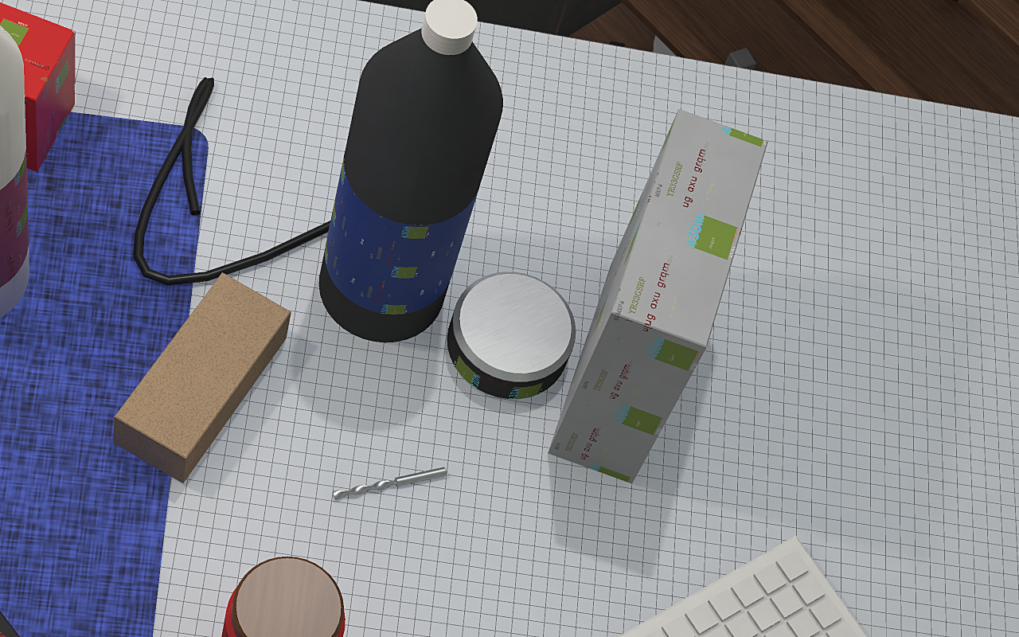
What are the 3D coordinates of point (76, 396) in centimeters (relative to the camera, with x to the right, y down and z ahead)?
(-28.4, 5.1, 140.7)

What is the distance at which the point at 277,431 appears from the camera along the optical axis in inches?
56.03

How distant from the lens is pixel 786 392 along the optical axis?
59.39 inches

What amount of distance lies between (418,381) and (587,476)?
0.432 feet

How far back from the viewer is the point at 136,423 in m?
1.363

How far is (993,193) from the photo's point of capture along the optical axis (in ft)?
5.337

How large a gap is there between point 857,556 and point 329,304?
39.7 cm

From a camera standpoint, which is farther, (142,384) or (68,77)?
(68,77)

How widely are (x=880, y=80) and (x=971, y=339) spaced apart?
2.238ft

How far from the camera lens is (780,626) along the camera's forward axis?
1.401 meters

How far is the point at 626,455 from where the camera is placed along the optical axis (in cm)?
142.0

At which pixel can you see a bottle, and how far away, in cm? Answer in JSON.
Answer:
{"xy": [410, 177], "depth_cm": 129.1}

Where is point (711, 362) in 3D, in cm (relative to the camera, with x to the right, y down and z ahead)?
(14.2, 3.1, 150.9)

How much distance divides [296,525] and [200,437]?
0.286ft

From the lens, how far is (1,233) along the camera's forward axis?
133.7 centimetres

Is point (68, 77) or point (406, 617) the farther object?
point (68, 77)

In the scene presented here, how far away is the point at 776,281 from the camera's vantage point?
1.552 m
